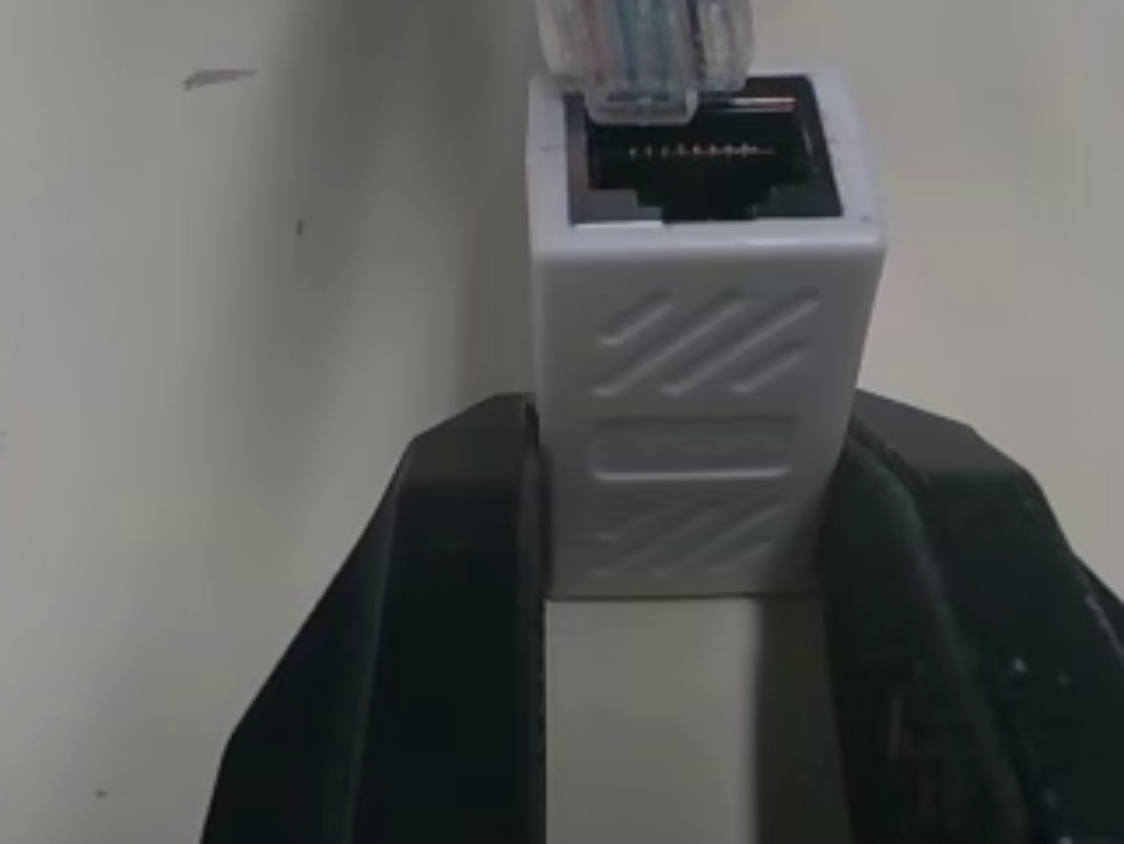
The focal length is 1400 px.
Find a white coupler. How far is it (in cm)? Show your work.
Position in the image: (698, 344)
Opposite edges: (537, 342), (866, 328)
Apparent size = sqrt((866 - 537)^2 + (342 - 328)^2) = 329 px
True size ≈ 1.9 cm
Distance from the camera = focal length * true size / apparent size = 1400 * 1.9 / 329 = 8.1 cm
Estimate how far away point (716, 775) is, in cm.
9.1
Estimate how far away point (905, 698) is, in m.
0.072
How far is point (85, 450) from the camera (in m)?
0.107
